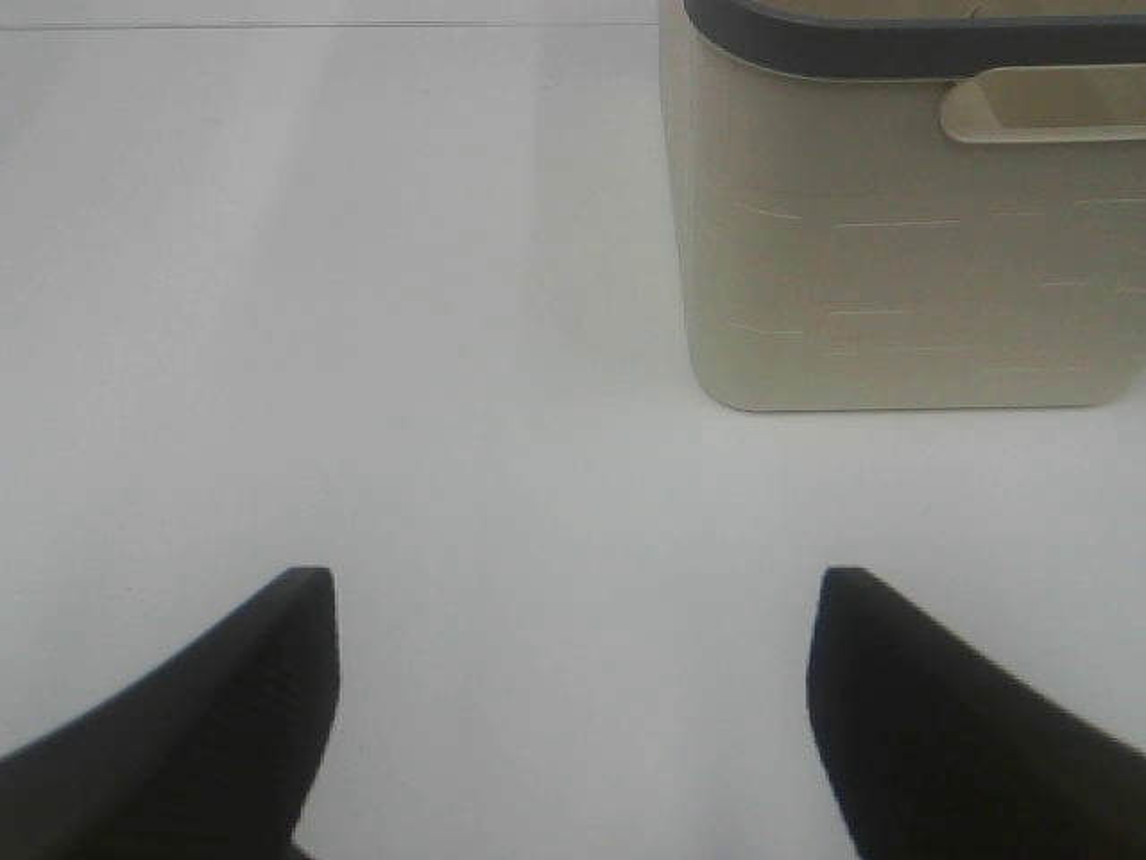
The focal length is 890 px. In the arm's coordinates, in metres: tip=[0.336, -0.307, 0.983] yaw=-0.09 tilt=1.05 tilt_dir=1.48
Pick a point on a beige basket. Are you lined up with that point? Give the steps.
Beige basket: at (894, 269)
Where the gripper would land, going straight down: below the picture
Error right in the picture ≈ 0.132 m
Error up in the picture ≈ 0.211 m
Picture right, in the arm's axes = (cos(yaw), sin(yaw)) = (cos(-0.09), sin(-0.09)) = (0.996, -0.090)
Picture up, in the arm's axes = (-sin(yaw), cos(yaw)) = (0.090, 0.996)
Move = error right × picture right + error up × picture up = 0.132 × (0.996, -0.090) + 0.211 × (0.090, 0.996) = (0.150, 0.198) m
New position = tip + move = (0.336, -0.307) + (0.150, 0.198) = (0.486, -0.109) m
Length of the move = √(0.150² + 0.198²) = 0.248 m
Lined up (within 0.02 m)? 0.248 ≥ 0.02, so no
